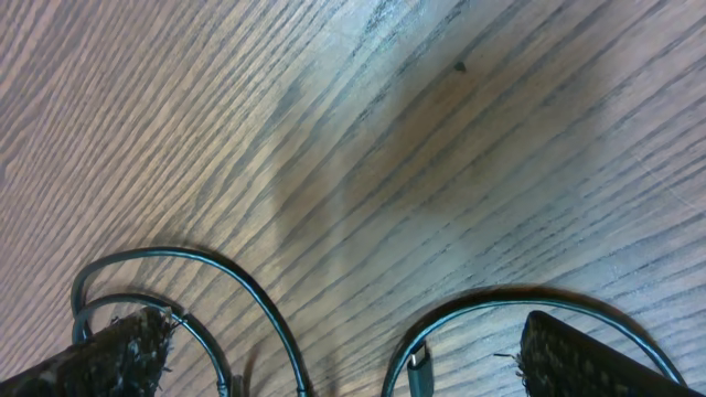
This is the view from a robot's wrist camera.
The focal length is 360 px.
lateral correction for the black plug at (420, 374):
right
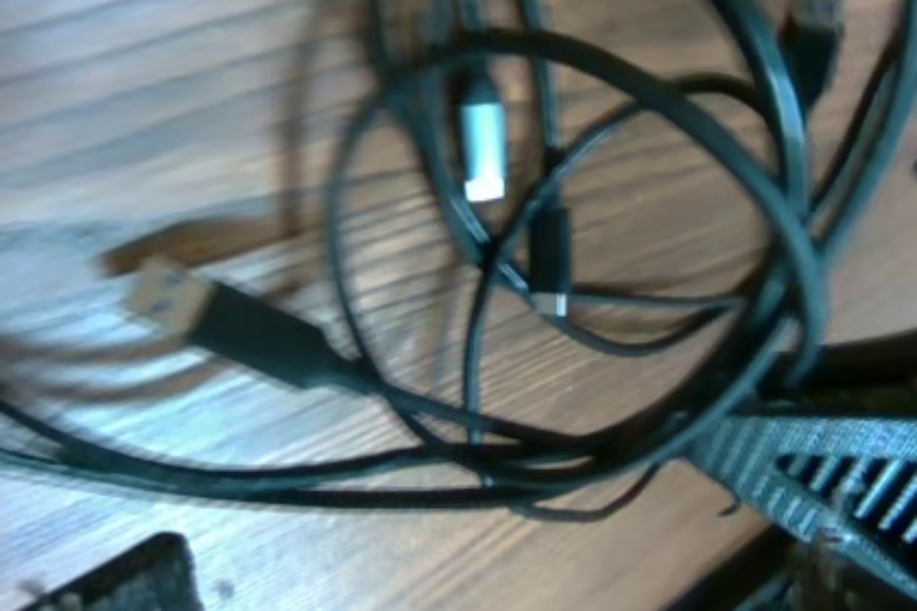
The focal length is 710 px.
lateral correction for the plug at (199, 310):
left
